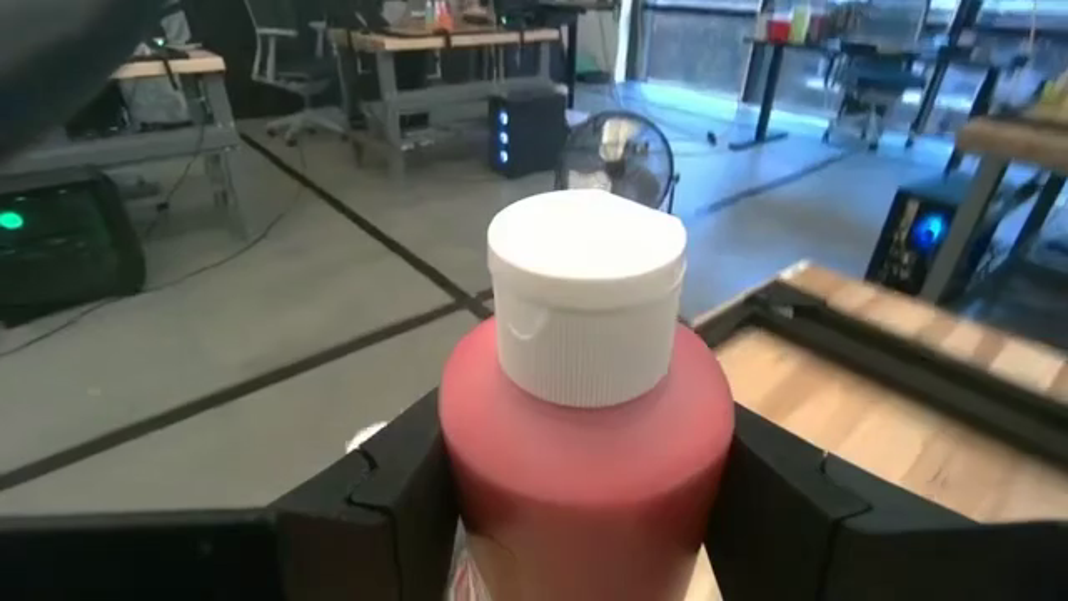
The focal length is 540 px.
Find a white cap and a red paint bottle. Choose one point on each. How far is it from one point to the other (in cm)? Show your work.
White cap: at (588, 292), depth ≈ 6.3 cm
Red paint bottle: at (584, 426), depth ≈ 7.3 cm
Offset in the image plane ≈ 1.8 cm
Depth offset = 7.3 - 6.3 = 1.0 cm
Distance = √(offset in the image plane² + depth offset²) = √(1.8² + 1.0²) = 2.1 cm
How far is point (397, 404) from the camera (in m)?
1.701
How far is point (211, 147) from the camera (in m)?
2.482
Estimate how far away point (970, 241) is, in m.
1.419
